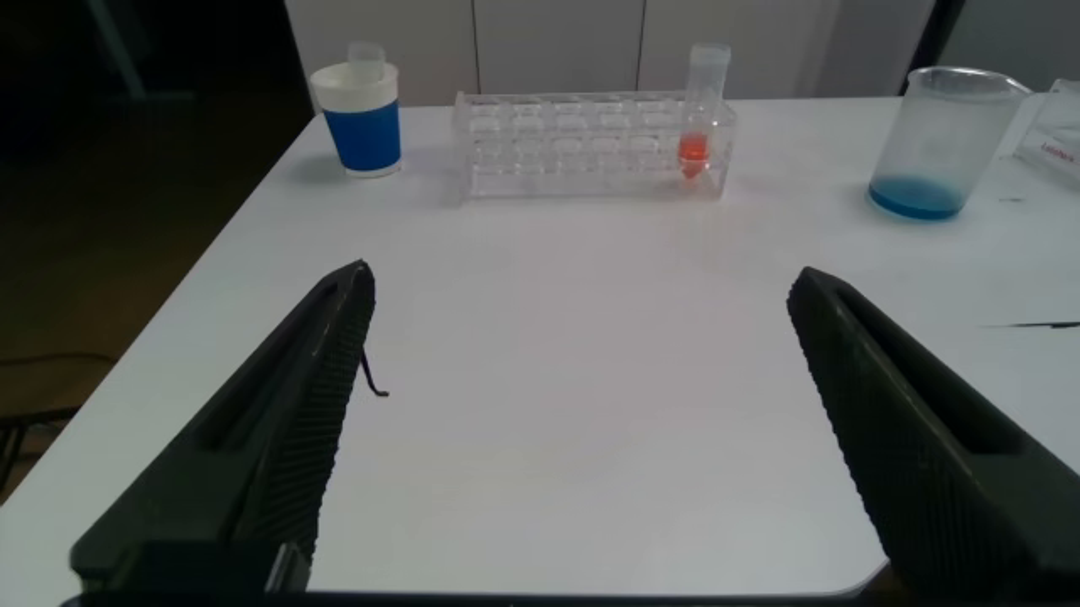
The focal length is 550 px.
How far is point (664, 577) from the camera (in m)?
0.239
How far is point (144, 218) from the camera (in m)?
1.944
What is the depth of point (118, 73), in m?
2.865
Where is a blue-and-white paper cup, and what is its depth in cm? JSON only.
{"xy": [358, 103], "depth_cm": 47.8}
